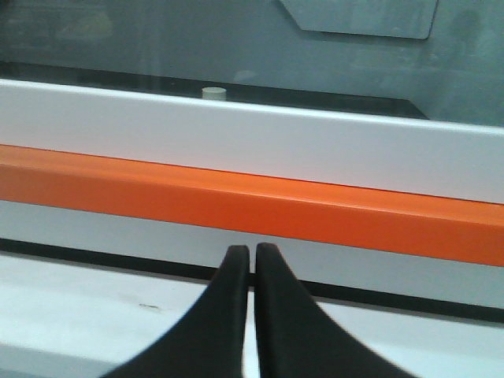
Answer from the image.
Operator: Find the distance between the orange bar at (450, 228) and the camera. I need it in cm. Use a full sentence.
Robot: Looking through the camera, the orange bar at (450, 228) is about 19.0 cm away.
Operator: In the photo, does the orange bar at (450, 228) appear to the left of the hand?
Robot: No
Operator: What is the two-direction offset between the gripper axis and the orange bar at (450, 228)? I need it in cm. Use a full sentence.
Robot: It's 9.6 cm to the right and 2.1 cm down in the gripper's frame.
